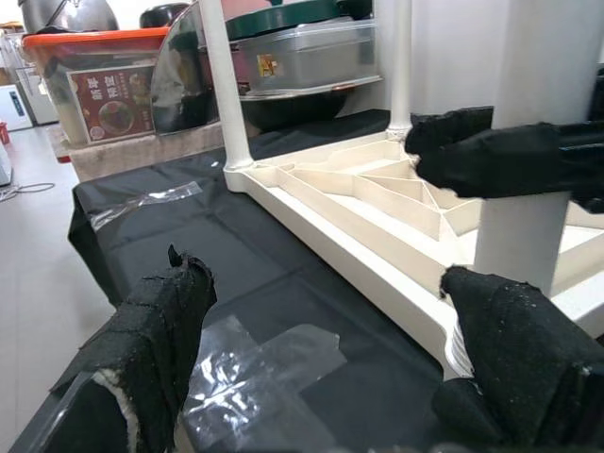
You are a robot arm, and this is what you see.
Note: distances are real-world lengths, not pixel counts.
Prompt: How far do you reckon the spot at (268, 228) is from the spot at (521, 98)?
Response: 39.3 centimetres

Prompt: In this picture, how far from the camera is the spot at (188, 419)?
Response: 26.3 centimetres

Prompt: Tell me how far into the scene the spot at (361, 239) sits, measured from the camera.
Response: 38.2 centimetres

